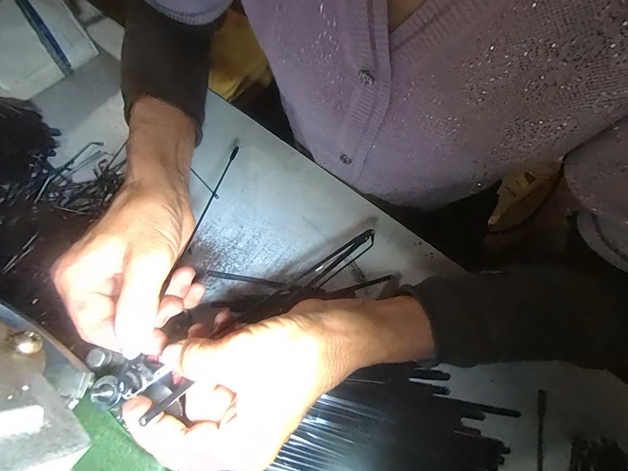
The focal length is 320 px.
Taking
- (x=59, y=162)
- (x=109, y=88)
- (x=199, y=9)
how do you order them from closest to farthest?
(x=199, y=9) < (x=59, y=162) < (x=109, y=88)

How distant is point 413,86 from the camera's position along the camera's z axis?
0.635 feet

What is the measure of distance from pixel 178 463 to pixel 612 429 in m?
0.281

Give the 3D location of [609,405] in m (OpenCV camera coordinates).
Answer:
(0.208, 0.119, 0.223)

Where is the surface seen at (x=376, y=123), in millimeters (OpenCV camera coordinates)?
(44, -79, 223)

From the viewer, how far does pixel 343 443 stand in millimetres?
214

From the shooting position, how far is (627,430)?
0.218 meters

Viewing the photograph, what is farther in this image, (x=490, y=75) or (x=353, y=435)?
(x=353, y=435)

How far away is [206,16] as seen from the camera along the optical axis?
280 millimetres

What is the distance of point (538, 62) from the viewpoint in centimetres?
14.8

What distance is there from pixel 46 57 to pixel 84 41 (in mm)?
42

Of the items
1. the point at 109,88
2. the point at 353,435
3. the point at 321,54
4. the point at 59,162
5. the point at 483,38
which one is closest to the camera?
the point at 483,38

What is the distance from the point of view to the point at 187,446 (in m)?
0.159

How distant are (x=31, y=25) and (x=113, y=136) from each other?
0.126 m

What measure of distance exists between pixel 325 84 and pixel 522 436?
0.921ft

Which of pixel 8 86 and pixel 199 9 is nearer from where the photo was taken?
pixel 199 9

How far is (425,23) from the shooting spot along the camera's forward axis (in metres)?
0.166

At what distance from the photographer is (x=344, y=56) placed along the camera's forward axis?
19.4 centimetres

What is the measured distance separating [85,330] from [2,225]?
192 mm

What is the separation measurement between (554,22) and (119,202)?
24.0 centimetres

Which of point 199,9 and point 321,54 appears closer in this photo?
point 321,54

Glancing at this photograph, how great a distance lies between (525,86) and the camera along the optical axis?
157 millimetres

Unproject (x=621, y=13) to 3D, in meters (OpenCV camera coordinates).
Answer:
(0.121, -0.087, 0.125)
